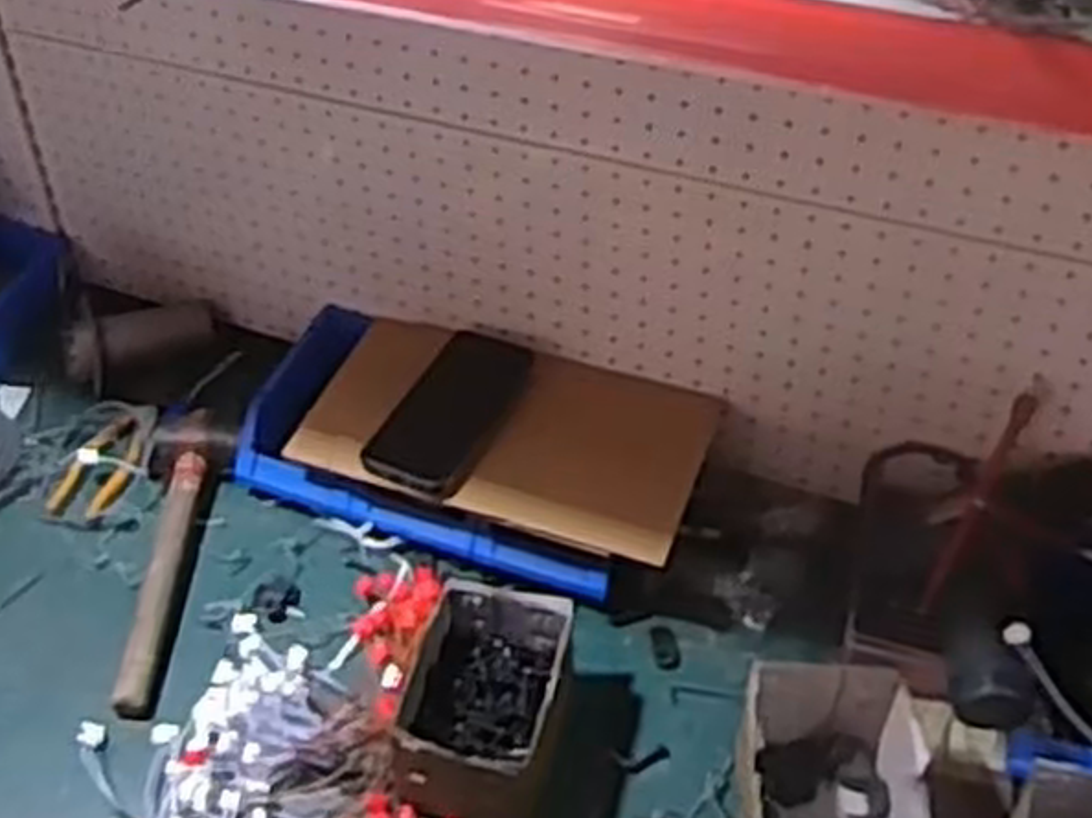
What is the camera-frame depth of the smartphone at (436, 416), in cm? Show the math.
Edges: (512, 340), (395, 488)
Real size across the view: about 16.0 cm
Size in the image = sqrt((512 - 395)^2 + (488 - 340)^2) = 189 px
Focal length: about 1350 px
Distance from the camera = focal length * real size / size in the image = 1350 * 16.0 / 189 = 114.3 cm
